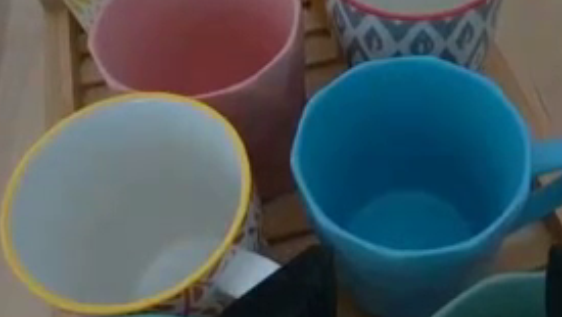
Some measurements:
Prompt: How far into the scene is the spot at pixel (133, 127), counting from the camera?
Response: Estimated at 10.5 in.

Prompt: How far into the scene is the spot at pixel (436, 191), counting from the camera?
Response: Estimated at 12.3 in.

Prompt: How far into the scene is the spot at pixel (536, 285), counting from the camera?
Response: Estimated at 8.2 in.

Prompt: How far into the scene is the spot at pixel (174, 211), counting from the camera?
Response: Estimated at 12.2 in.

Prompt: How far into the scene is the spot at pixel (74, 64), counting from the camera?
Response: Estimated at 16.5 in.

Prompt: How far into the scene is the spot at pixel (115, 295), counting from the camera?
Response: Estimated at 11.5 in.

